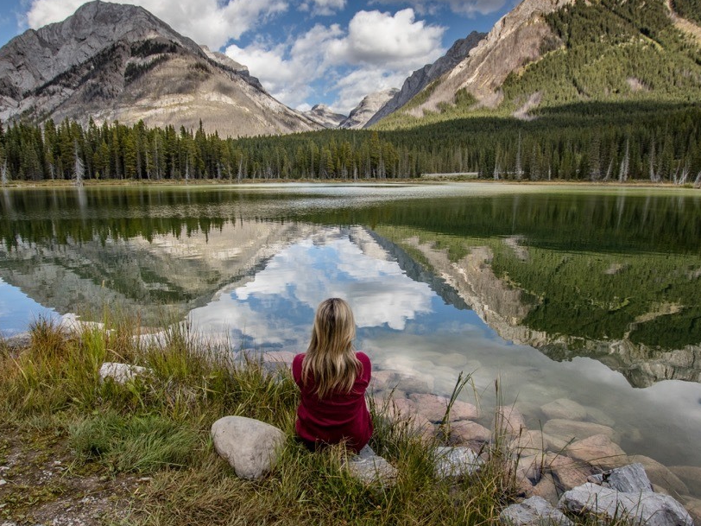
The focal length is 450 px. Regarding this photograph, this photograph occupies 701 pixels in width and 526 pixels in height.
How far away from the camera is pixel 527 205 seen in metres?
50.9

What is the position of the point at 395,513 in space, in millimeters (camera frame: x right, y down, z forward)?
(424, 2380, 4229)

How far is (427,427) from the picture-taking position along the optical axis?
6.70 m

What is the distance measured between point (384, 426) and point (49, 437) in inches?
159

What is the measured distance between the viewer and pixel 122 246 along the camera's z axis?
22554mm

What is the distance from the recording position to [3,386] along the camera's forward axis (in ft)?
19.6

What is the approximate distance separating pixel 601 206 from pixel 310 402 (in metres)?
52.3

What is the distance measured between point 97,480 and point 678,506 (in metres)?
6.14

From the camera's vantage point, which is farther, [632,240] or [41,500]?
[632,240]

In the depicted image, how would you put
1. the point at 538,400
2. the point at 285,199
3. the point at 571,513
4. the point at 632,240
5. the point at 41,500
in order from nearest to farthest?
the point at 41,500
the point at 571,513
the point at 538,400
the point at 632,240
the point at 285,199

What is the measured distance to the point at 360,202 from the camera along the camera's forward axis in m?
53.0

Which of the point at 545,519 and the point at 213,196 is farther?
the point at 213,196

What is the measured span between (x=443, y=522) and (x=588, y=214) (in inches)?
1655

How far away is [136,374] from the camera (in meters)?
6.23

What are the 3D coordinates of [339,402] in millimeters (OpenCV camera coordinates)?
(-126, 1534, 4905)

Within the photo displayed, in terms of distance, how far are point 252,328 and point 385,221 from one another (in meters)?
24.0

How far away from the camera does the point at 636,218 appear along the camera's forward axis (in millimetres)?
38285

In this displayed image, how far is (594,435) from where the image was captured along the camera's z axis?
23.7 feet

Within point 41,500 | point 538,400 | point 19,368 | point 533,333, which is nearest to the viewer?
point 41,500

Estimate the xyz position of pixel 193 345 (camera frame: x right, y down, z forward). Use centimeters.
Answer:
(-287, 152, 806)

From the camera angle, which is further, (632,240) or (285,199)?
(285,199)

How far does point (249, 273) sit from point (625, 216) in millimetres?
35561

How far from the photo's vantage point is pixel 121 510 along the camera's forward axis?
3.88m
